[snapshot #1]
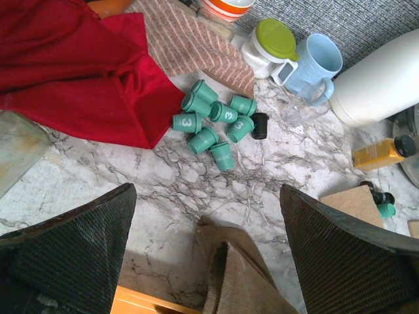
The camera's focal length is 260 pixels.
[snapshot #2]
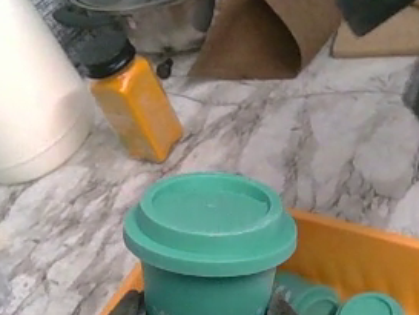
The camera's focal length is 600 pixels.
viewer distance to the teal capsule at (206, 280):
11.6 centimeters
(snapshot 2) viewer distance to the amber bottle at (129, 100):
47.8 centimeters
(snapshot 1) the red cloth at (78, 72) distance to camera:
35.3 centimeters
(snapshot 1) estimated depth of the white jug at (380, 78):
48.5 centimeters
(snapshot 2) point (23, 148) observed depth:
54.5 centimeters
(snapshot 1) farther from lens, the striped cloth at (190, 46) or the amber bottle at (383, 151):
the amber bottle
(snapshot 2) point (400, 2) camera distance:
17.2 centimeters
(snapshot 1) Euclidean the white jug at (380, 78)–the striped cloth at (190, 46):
36.5 centimeters
